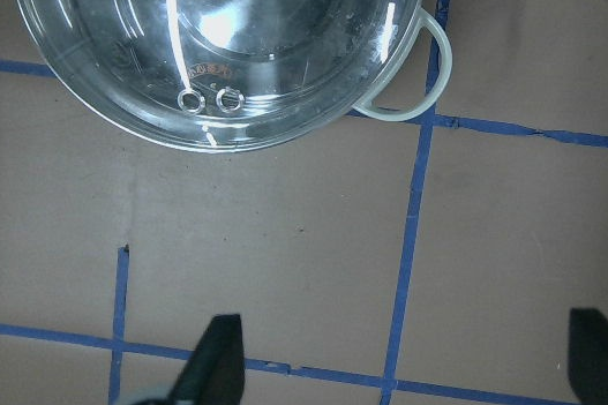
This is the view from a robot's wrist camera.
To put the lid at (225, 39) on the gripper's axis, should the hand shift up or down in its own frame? Up.
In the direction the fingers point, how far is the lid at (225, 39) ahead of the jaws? 236 mm.
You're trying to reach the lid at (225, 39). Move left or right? Left.
